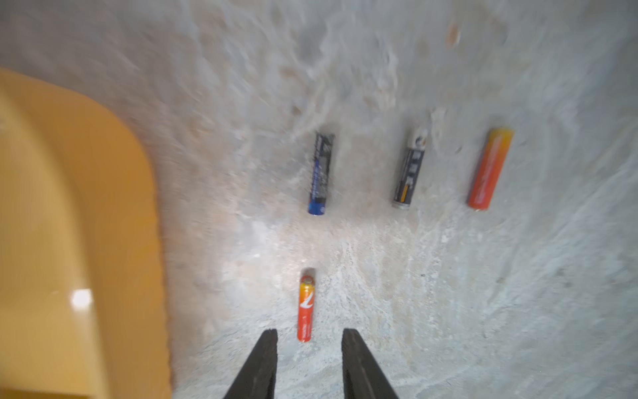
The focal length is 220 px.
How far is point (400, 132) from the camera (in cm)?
13.0
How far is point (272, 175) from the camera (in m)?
0.135
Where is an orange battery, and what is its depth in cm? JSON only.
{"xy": [305, 308], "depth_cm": 15.1}
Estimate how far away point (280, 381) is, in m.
0.179
